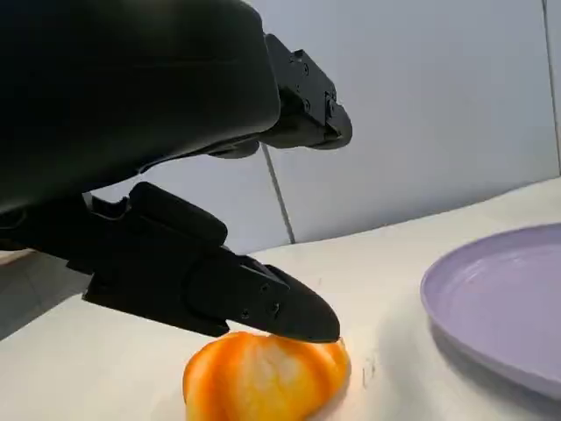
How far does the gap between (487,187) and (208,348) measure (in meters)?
0.44

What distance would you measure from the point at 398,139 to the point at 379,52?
0.12m

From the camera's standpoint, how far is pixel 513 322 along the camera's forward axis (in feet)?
0.71

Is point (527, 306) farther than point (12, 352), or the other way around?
point (12, 352)

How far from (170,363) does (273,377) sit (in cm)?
15.6

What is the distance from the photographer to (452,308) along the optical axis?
0.24 m

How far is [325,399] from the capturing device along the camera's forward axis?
0.20 m

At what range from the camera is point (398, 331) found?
10.16 inches

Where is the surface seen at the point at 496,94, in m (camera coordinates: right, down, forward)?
(0.274, -0.153, 0.443)

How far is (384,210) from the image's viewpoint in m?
0.51

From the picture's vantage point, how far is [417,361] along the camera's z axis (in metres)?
0.22

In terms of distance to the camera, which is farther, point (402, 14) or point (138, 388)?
point (402, 14)

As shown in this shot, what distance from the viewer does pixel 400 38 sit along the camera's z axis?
0.44 metres

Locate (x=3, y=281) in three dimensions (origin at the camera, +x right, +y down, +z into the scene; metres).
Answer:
(-0.584, 0.144, 0.708)

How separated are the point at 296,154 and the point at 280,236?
0.418 feet

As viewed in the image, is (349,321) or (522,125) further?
(522,125)

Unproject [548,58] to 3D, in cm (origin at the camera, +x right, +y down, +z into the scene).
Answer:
(32.8, -19.3, 42.6)

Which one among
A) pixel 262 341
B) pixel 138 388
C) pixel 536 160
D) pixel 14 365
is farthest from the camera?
pixel 536 160

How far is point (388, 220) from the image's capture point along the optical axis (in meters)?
0.51

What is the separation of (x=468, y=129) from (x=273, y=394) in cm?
42.8

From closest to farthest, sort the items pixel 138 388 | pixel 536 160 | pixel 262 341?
pixel 262 341 < pixel 138 388 < pixel 536 160

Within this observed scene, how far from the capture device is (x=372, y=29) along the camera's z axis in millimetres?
439

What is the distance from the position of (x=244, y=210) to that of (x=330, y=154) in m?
0.15
